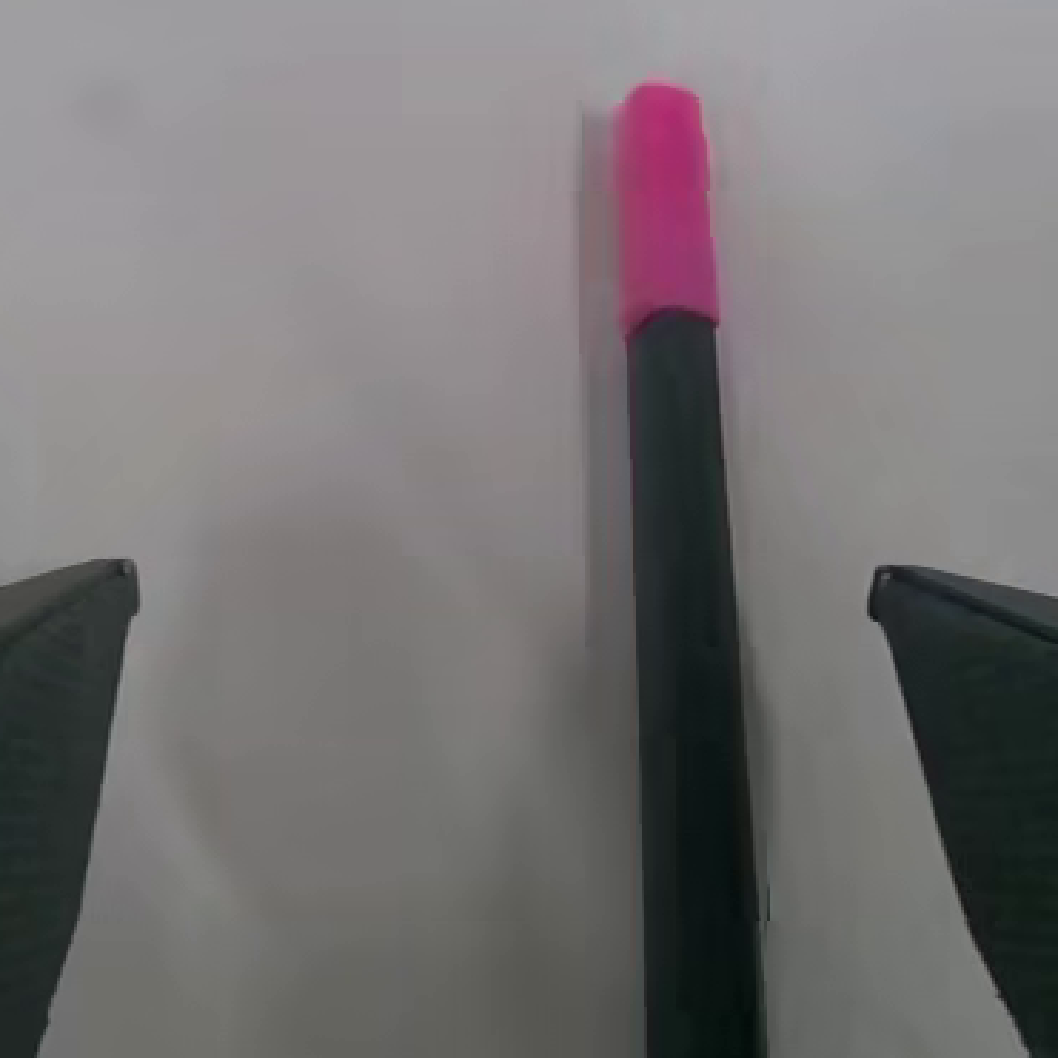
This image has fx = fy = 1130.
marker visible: Yes.
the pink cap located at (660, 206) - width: 1 cm.
